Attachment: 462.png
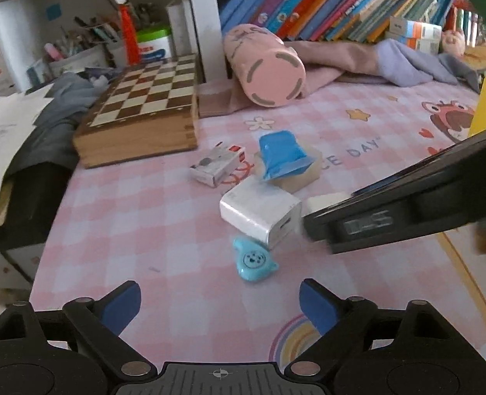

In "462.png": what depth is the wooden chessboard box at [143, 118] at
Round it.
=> 30 centimetres.
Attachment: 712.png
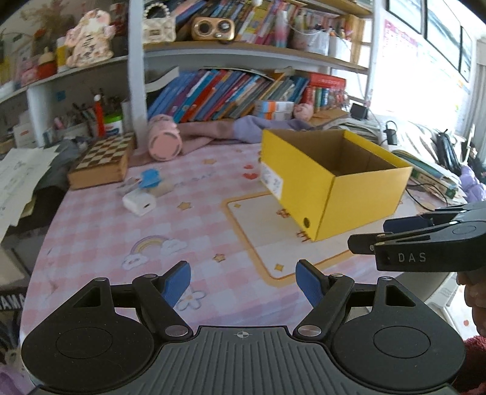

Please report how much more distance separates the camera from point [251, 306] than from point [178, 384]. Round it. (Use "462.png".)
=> 13 centimetres.
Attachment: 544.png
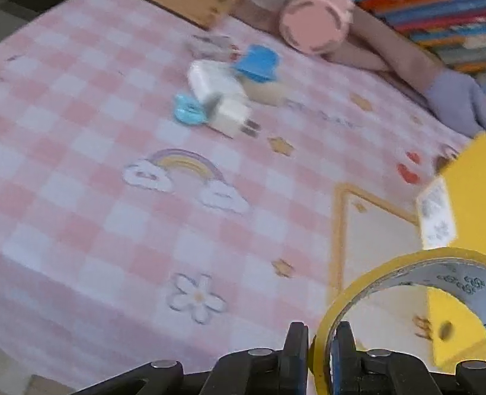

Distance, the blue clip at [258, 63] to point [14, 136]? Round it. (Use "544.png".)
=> 24 centimetres.
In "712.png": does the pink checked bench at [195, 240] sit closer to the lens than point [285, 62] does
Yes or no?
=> Yes.
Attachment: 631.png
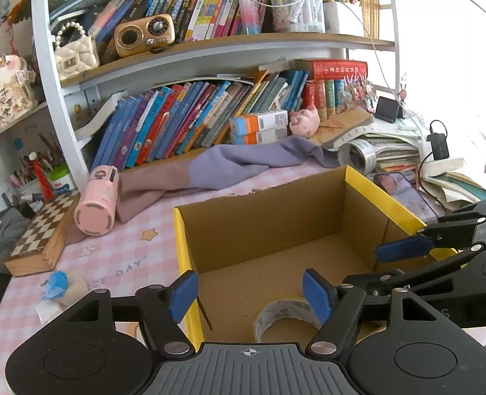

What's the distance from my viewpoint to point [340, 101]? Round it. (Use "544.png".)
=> 55 centimetres.
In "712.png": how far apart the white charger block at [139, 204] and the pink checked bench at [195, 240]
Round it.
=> 13 centimetres.
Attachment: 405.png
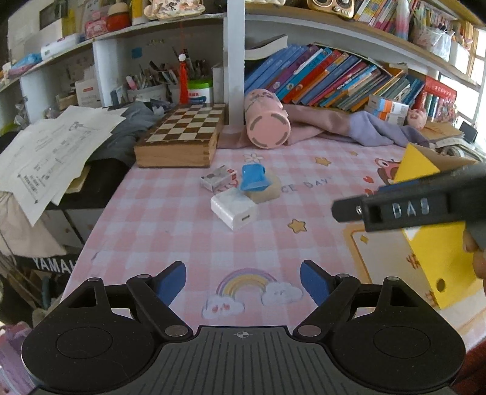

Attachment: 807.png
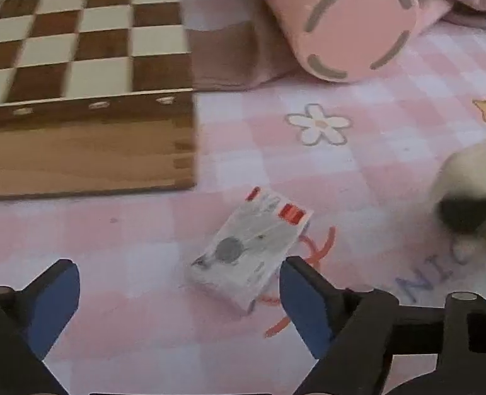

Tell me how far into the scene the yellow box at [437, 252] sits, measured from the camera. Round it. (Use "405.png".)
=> 21 centimetres.
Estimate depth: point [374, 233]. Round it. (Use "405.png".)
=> 29 centimetres.
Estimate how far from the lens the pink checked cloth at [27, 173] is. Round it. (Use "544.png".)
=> 29 centimetres.
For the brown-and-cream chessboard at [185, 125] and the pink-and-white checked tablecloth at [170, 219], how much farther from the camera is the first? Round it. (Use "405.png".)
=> 14 centimetres.
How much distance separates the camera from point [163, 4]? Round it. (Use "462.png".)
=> 59 centimetres.
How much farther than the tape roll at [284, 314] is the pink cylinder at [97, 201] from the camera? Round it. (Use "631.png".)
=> 17 centimetres.
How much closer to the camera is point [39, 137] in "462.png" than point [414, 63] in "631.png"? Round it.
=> 44 centimetres.
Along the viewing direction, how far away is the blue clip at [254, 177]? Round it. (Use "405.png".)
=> 30 centimetres.
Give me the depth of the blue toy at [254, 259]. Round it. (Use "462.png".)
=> 21 centimetres.
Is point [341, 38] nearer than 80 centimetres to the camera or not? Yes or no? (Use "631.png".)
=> Yes.
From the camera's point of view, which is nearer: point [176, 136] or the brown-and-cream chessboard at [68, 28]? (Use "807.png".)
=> Point [176, 136].
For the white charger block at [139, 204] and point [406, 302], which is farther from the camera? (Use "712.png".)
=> The white charger block at [139, 204].
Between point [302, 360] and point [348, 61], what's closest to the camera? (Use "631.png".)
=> Point [302, 360].
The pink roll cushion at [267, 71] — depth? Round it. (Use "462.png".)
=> 35 centimetres.
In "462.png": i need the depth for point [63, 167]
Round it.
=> 32 centimetres.
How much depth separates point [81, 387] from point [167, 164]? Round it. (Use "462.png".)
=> 27 centimetres.
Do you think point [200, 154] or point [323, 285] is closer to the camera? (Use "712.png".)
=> Point [323, 285].
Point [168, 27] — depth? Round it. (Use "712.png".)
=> 48 centimetres.
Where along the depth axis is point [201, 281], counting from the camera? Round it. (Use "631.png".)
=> 33 centimetres.
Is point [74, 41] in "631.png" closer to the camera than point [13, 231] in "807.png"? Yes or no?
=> No.
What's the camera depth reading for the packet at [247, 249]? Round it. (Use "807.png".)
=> 20 centimetres.
